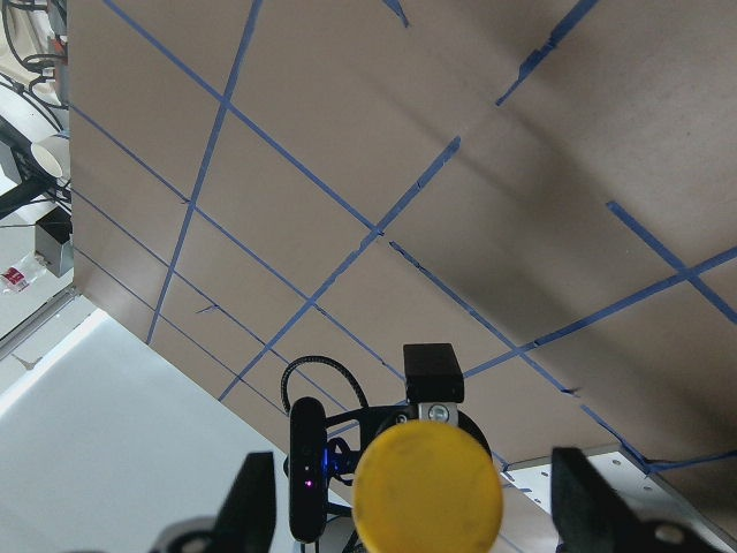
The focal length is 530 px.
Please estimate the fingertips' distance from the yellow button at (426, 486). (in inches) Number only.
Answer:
0.4
